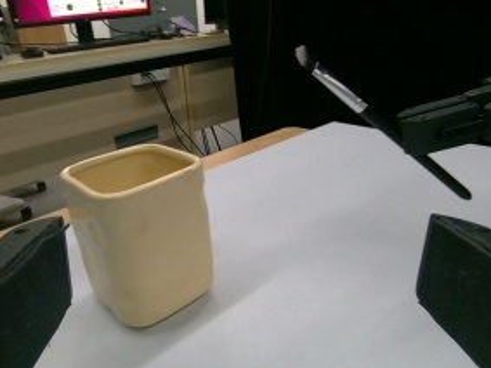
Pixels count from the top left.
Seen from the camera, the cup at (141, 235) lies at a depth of 236 mm.
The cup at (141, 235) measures 93 mm across.
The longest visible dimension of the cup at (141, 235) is 133 mm.
